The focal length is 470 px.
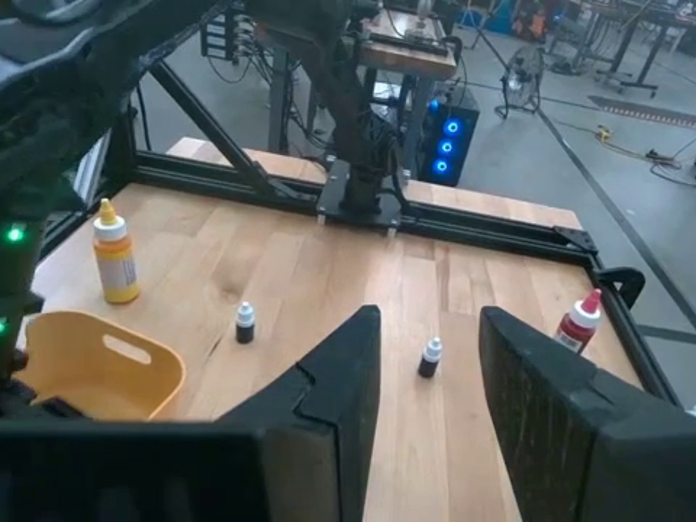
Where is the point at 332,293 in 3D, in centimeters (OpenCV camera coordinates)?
(-1.8, 4.0, 58.8)

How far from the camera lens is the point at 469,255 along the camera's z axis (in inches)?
27.66

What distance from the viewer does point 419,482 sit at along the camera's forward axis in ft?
1.30

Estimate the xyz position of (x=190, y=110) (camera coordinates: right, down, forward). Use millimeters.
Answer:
(-215, -206, 663)

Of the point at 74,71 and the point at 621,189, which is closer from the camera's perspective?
the point at 74,71

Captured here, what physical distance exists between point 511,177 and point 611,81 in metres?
2.92

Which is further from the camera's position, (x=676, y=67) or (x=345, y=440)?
(x=676, y=67)

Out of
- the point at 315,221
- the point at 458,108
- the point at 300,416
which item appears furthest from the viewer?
the point at 458,108

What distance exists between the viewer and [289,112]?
2150mm

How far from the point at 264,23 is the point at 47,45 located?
0.730ft

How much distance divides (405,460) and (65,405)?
0.27 metres

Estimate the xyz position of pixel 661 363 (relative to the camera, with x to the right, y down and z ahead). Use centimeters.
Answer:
(138.4, 45.2, 197.2)

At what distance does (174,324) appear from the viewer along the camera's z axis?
51.1 centimetres

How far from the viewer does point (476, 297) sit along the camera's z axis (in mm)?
621

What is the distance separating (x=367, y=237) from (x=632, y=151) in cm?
447.0

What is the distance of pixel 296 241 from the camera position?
67.1 centimetres

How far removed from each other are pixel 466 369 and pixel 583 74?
5941 millimetres

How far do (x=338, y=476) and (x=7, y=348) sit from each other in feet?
0.97

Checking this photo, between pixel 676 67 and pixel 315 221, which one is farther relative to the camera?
pixel 676 67

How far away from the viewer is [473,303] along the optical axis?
0.61 meters

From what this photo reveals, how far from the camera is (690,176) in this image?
390.3 centimetres

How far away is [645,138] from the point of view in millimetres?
4370

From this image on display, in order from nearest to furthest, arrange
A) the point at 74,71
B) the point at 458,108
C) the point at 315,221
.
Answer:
1. the point at 74,71
2. the point at 315,221
3. the point at 458,108
